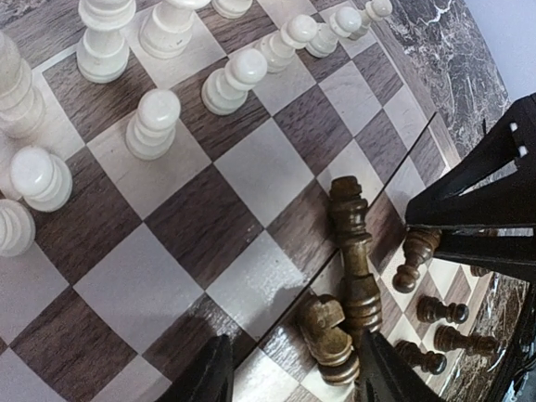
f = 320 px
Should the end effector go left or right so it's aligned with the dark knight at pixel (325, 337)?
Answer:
right
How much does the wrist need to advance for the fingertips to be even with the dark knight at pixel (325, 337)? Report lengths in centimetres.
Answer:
1.0 centimetres
